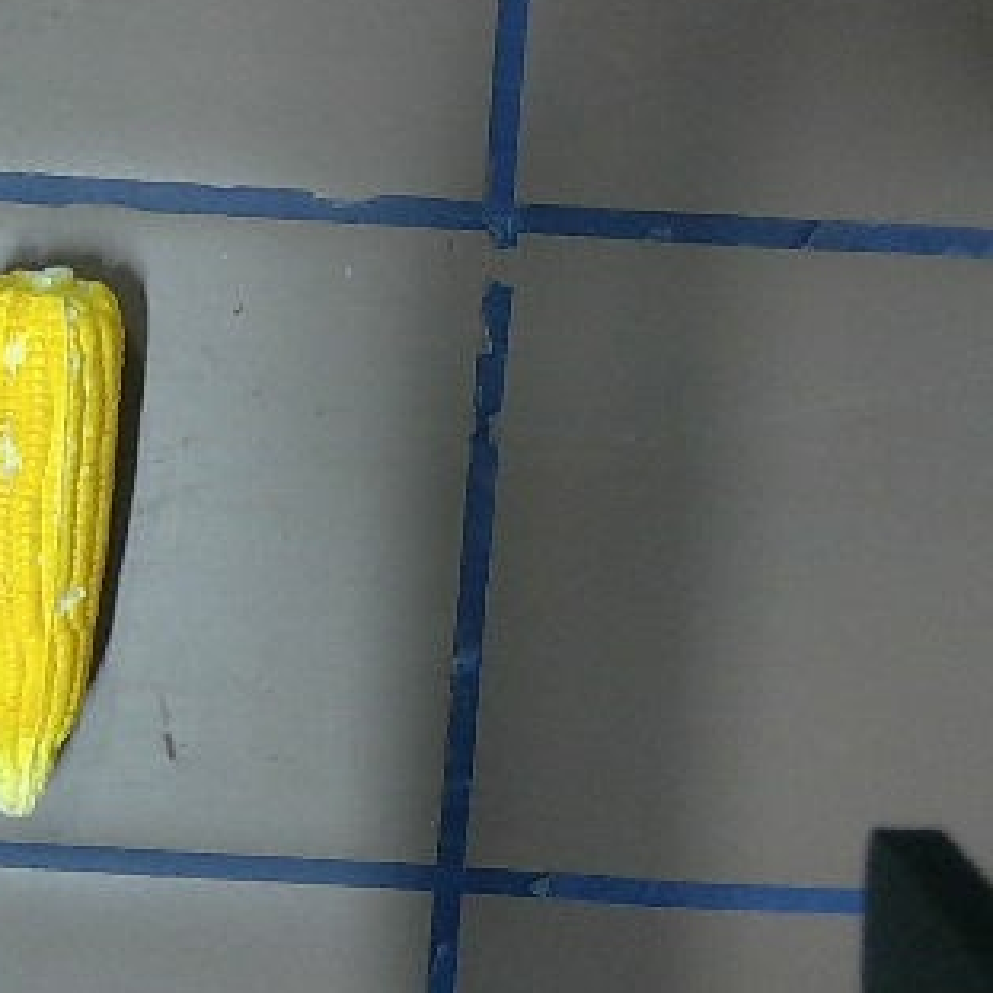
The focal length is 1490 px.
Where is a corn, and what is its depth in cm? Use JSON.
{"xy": [39, 352], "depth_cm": 44.0}
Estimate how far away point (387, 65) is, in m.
0.474
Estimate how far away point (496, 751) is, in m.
0.511
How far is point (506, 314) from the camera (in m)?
0.487
